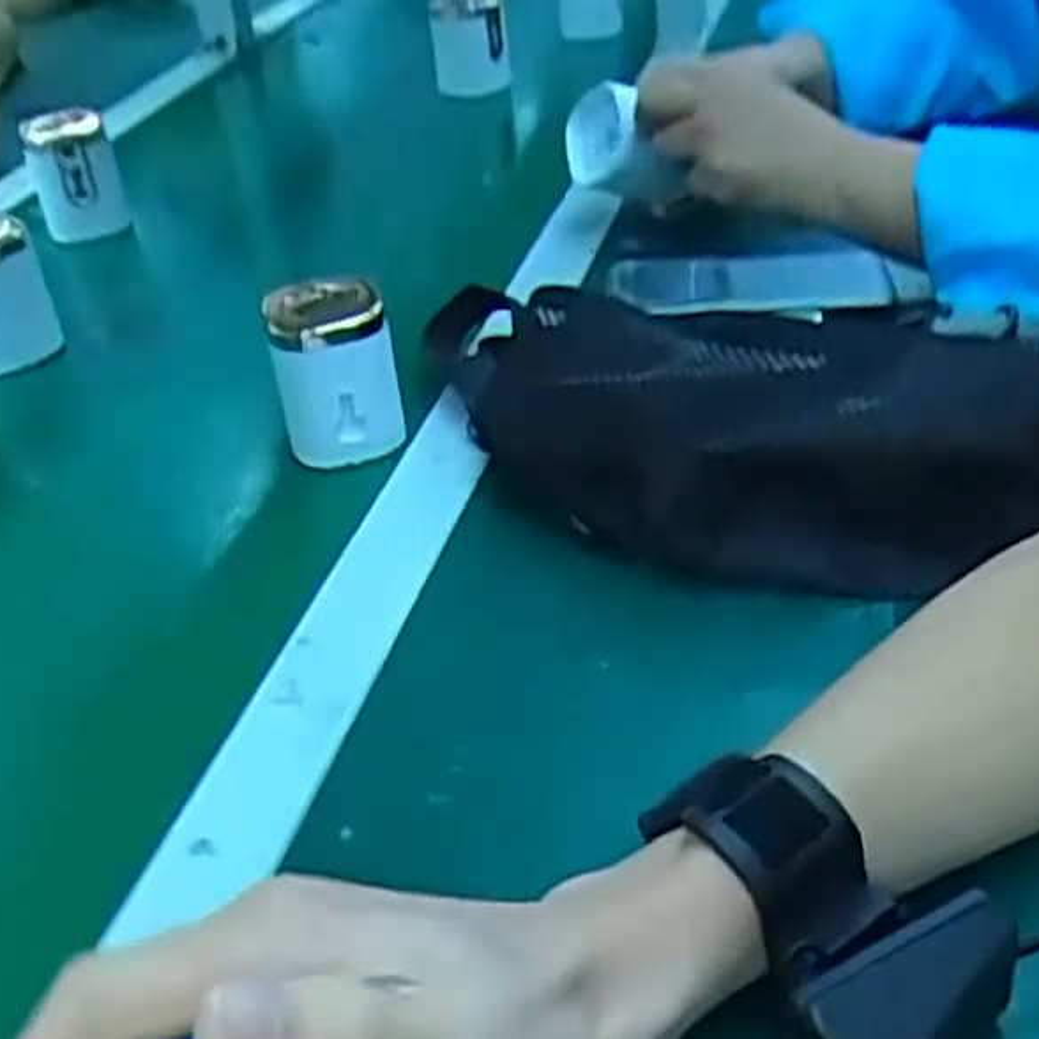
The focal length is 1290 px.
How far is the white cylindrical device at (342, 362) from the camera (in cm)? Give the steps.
Edge pixels: (318, 278), (353, 466)
True size: about 9.1 cm
Apparent size = sqrt((353 - 318)^2 + (466 - 278)^2) = 191 px
Distance = focal length * true size / apparent size = 1290 * 9.1 / 191 = 61.5 cm
